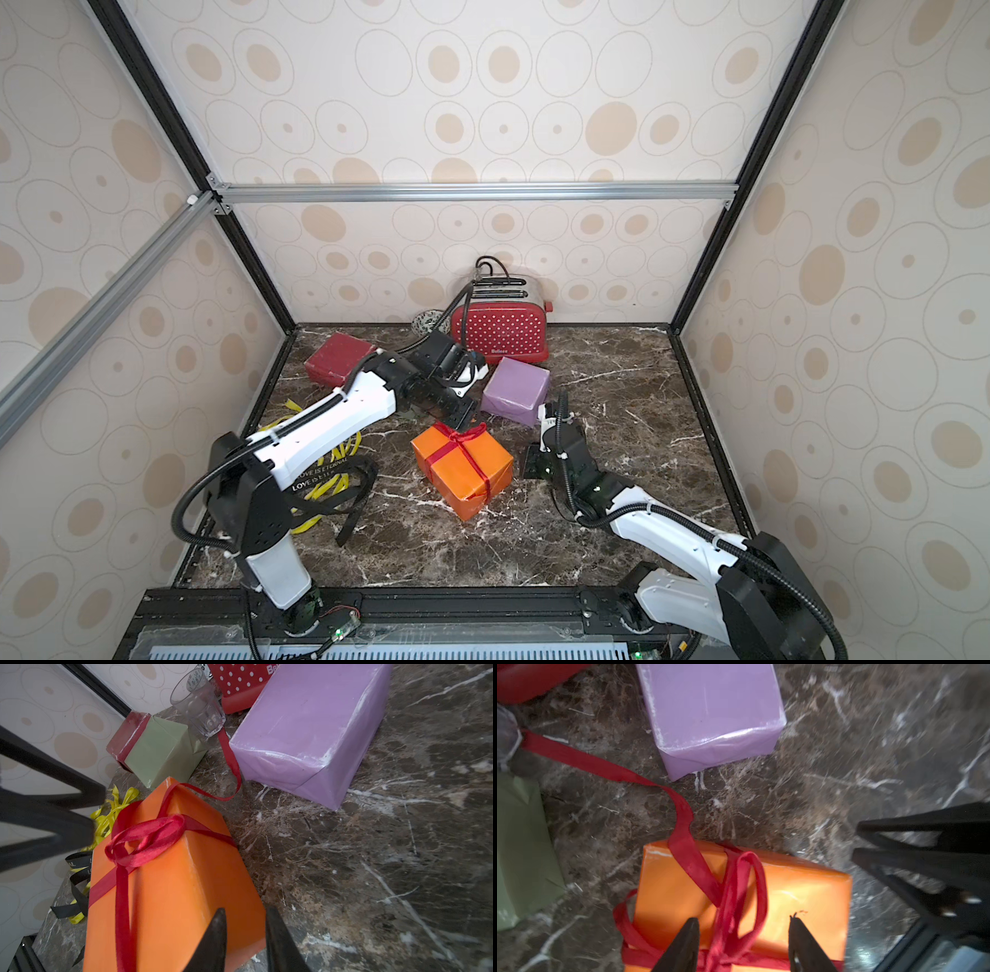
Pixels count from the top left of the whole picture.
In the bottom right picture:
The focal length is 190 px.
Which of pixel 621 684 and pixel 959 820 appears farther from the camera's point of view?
pixel 621 684

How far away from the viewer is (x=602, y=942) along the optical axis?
22.6cm

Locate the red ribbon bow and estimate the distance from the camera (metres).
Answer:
(739,899), 0.141 metres

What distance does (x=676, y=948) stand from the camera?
0.072 meters

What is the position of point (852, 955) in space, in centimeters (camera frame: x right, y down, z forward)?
(16.8, 19.9, 28.5)

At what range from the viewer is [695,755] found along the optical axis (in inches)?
7.26

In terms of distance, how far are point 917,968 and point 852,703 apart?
0.413 meters

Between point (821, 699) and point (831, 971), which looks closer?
point (831, 971)

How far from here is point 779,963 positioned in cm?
14.7

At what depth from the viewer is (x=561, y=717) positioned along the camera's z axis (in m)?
0.224

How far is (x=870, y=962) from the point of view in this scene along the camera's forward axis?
291mm

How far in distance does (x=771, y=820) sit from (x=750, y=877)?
0.430 feet

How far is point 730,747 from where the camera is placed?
0.632 ft

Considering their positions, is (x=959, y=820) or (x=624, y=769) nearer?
(x=959, y=820)

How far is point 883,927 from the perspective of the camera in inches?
11.65

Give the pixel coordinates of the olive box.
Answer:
(510, 851)

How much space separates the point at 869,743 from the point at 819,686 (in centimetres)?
11.3

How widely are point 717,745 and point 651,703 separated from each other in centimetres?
6.6

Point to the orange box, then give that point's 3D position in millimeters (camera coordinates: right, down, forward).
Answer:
(797, 886), at (44, 53, 154)

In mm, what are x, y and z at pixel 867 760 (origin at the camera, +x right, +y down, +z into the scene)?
(195, -86, 296)

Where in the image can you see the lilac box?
[710,706]
